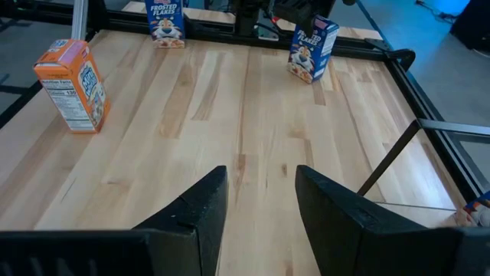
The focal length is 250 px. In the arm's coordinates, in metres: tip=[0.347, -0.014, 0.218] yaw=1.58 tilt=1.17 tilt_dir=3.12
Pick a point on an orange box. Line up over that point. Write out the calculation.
Orange box: pixel (65, 68)
Where the gripper would land: below the picture
Offset right in the picture ≈ -0.227 m
Offset up in the picture ≈ 0.217 m
Picture right, in the arm's axes = (cos(yaw), sin(yaw)) = (cos(1.58), sin(1.58)) = (-0.009, 1.000)
Picture up, in the arm's axes = (-sin(yaw), cos(yaw)) = (-1.000, -0.009)
Move = offset right * picture right + offset up * picture up = -0.227 * (-0.009, 1.000) + 0.217 * (-1.000, -0.009) = (-0.215, -0.229) m
Target = tip + move = (0.347, -0.014) + (-0.215, -0.229) = (0.132, -0.243) m
Length of the move = sqrt((-0.215)^2 + (-0.229)^2) = 0.314 m
Lined up before moving (within 0.02 m)? 0.314 >= 0.02, so no
